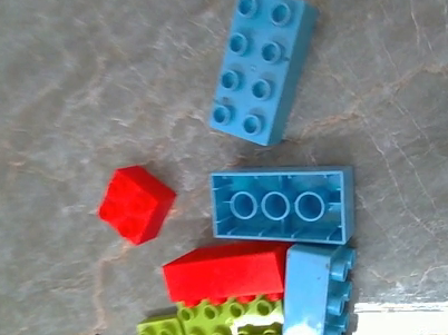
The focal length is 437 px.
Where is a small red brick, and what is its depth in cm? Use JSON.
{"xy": [136, 202], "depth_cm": 23.5}
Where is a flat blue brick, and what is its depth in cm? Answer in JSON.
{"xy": [263, 65], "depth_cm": 19.1}
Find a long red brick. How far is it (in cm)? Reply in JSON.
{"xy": [224, 272], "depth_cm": 20.3}
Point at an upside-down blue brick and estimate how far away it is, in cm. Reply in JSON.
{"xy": [279, 203], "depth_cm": 20.1}
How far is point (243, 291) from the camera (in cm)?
20.1
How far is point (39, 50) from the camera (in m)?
0.270
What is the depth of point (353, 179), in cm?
20.3
